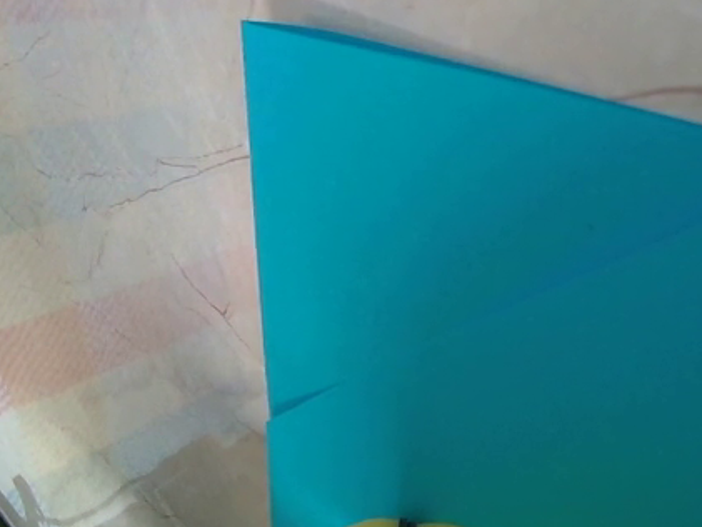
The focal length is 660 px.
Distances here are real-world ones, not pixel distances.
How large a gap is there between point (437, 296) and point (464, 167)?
1.5 centimetres

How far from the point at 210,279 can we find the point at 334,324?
0.110ft

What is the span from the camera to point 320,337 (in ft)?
0.294

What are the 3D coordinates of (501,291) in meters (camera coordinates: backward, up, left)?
(-0.065, -0.003, -0.015)

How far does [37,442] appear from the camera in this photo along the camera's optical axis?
0.260 metres

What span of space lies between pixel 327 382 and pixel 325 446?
0.037ft

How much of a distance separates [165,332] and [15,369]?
5.51 inches

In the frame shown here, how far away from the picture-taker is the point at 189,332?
4.92 inches

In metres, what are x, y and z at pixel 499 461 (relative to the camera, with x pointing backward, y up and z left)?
(-0.072, -0.022, -0.017)

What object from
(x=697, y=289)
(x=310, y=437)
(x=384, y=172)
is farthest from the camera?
(x=310, y=437)

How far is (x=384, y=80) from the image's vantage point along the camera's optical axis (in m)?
0.068

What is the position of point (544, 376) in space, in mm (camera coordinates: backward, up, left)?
(-64, -11, -19)

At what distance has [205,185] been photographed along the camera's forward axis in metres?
0.103

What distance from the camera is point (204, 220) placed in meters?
0.107

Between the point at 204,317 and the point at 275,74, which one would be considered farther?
the point at 204,317

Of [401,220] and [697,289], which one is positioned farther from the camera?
[401,220]

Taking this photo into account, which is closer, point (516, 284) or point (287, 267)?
point (516, 284)

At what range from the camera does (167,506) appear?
169 mm

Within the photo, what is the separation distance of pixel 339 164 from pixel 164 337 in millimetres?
73

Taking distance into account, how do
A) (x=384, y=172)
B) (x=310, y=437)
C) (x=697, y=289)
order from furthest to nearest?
(x=310, y=437)
(x=384, y=172)
(x=697, y=289)

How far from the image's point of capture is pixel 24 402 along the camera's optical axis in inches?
9.93

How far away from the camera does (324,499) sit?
0.101m

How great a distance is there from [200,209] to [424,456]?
5.3 cm
